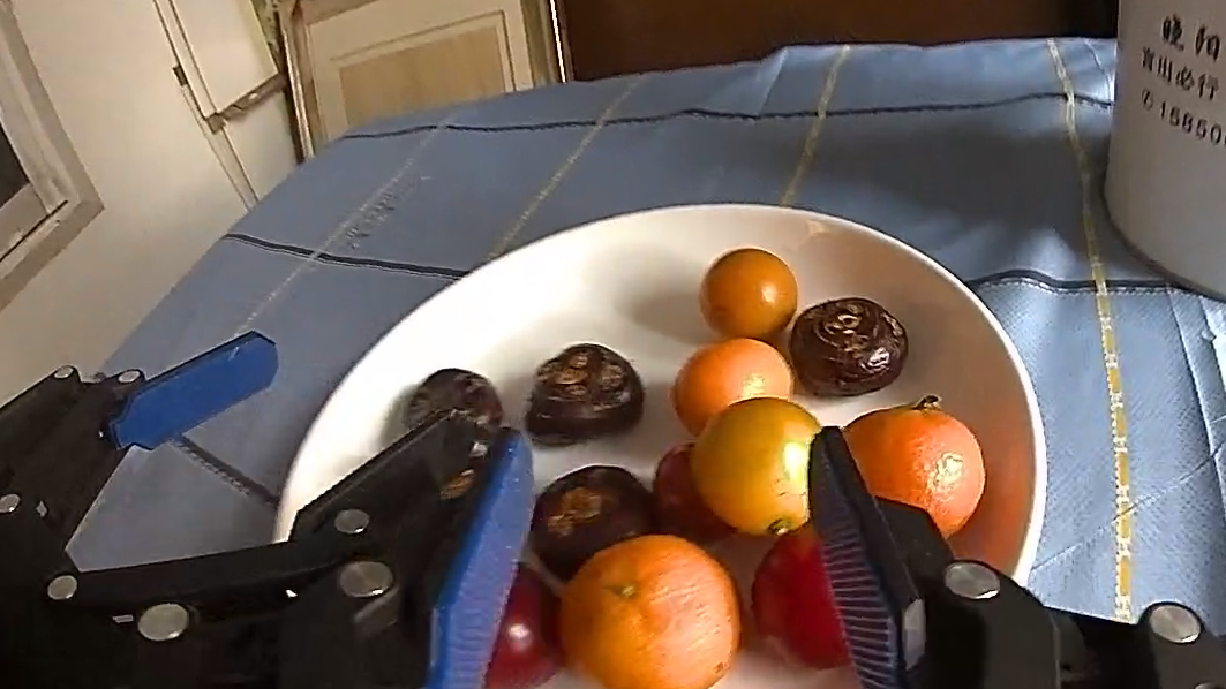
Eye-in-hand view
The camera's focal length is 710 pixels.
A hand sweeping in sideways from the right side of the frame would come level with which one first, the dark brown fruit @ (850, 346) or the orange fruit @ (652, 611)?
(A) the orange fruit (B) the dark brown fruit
B
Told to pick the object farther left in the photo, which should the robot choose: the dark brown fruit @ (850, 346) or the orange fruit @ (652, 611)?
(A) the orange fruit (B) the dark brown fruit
A
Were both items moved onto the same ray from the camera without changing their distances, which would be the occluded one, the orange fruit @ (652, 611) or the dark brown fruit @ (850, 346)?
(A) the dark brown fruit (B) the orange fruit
A
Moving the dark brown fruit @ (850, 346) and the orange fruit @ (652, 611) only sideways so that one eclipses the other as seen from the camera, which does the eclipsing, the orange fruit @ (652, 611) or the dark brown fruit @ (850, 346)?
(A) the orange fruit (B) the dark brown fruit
A
